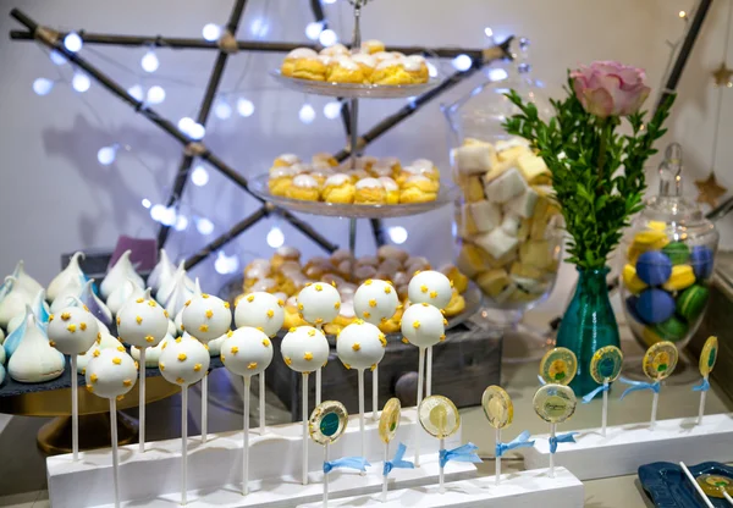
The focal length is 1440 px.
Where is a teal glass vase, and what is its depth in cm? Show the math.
Pixel: (588, 325)
Edges: (580, 396), (594, 270)
Size in the image = √((594 − 580)² + (396 − 270)²) = 127 px
True size ≈ 13.9 cm
Distance from the camera = focal length × true size / size in the image = 1440 × 13.9 / 127 = 157.6 cm
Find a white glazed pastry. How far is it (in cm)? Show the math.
Pixel: (34, 355)
Edges: (28, 309), (38, 381)
Size in the image = √((38 − 28)² + (381 − 309)²) = 73 px
True size ≈ 6.9 cm
Distance from the camera = focal length × true size / size in the image = 1440 × 6.9 / 73 = 136.1 cm
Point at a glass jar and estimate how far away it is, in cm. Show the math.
Pixel: (502, 198)
Edges: (490, 71), (514, 322)
Size in the image = √((514 − 490)² + (322 − 71)²) = 252 px
True size ≈ 29.5 cm
Distance from the camera = focal length × true size / size in the image = 1440 × 29.5 / 252 = 168.6 cm
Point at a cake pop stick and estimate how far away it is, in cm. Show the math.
Pixel: (247, 365)
Edges: (244, 495), (247, 326)
Size in the image = √((247 − 244)² + (495 − 326)²) = 169 px
True size ≈ 14.5 cm
Distance from the camera = focal length × true size / size in the image = 1440 × 14.5 / 169 = 123.6 cm
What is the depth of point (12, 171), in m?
1.815
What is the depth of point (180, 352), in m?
1.231
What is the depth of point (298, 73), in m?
1.522
